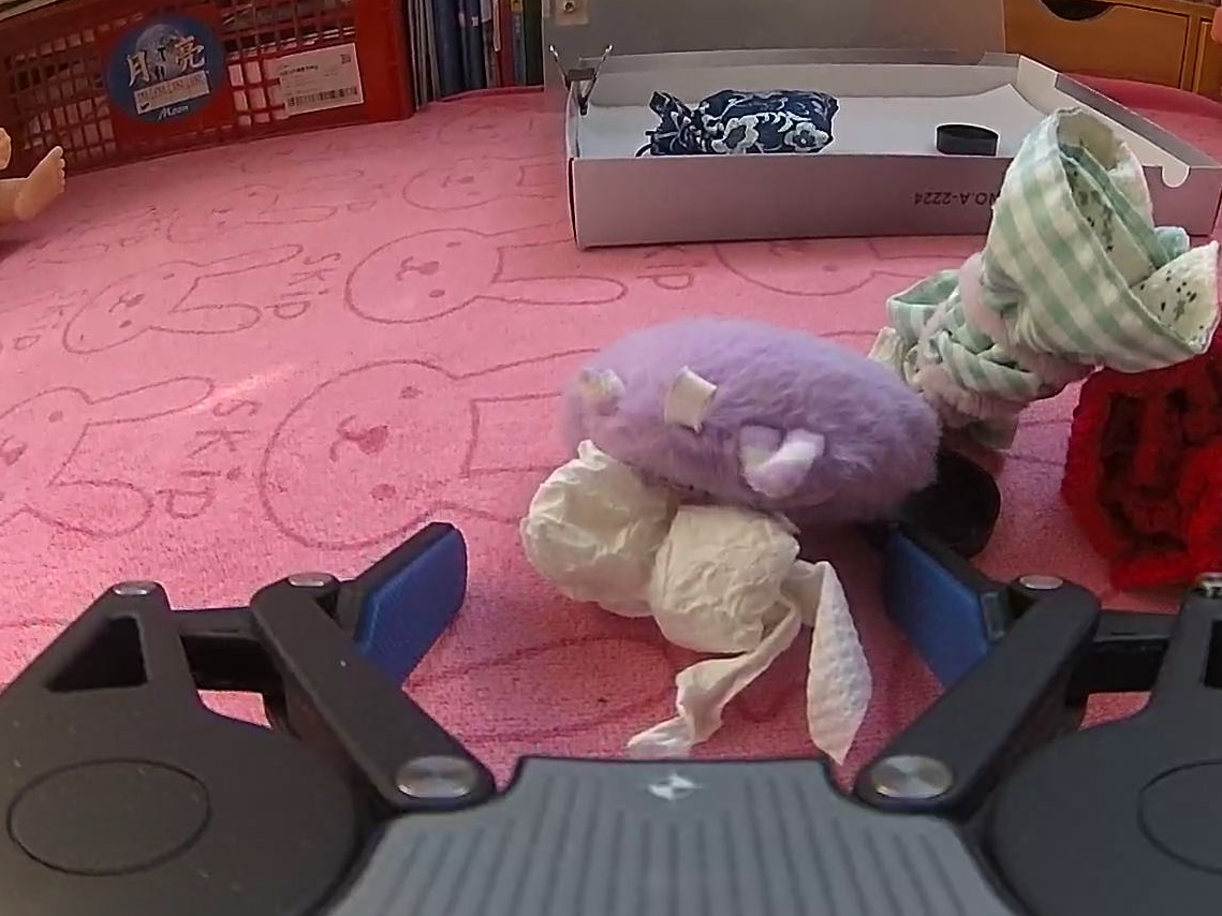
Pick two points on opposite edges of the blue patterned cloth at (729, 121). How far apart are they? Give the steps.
Actual span ≈ 7.8 cm
Edges: (657, 123), (833, 120)
Apparent span = √((833 − 657)² + (123 − 120)²) = 176 px
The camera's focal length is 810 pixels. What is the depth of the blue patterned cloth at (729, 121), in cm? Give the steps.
Distance = focal length × actual span ÷ apparent span = 810 × 7.8 ÷ 176 = 35.9 cm
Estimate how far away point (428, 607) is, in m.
0.127
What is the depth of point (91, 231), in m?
0.368
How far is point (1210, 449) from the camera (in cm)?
13.1
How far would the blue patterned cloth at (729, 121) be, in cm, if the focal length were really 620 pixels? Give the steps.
Distance = focal length × actual span ÷ apparent span = 620 × 7.8 ÷ 176 = 27.5 cm
